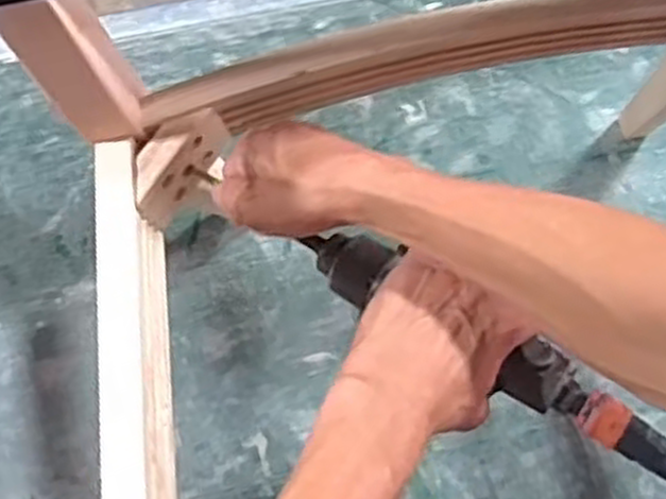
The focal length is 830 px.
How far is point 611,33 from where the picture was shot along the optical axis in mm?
555

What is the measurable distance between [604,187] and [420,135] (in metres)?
0.221

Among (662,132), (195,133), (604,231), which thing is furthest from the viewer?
(662,132)

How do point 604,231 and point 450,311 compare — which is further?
point 450,311

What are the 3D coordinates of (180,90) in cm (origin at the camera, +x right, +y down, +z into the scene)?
(-10.1, -10.9, 56.8)

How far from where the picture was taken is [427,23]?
53.7 centimetres

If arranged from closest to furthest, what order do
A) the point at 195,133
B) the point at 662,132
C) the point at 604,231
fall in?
the point at 604,231, the point at 195,133, the point at 662,132

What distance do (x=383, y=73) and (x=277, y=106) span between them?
76 millimetres

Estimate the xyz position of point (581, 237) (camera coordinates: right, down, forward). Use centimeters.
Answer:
(12.0, -0.6, 38.8)

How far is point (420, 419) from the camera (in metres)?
0.440

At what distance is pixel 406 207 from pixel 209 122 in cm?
18.4

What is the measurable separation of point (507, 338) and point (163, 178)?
0.808ft

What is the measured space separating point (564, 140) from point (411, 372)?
0.559 metres

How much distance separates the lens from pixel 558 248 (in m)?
0.392

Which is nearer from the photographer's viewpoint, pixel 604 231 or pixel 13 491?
pixel 604 231

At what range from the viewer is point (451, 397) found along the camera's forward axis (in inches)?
17.95

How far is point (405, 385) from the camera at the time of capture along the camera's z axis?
447 millimetres

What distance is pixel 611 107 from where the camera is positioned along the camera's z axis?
91.8 centimetres

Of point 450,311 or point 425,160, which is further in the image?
point 425,160

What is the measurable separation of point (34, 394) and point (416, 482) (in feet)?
1.422

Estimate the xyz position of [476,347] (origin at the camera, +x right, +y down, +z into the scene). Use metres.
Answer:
(0.081, 0.053, 0.464)

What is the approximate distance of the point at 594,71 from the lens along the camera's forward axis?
0.937 meters

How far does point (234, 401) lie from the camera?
926 mm
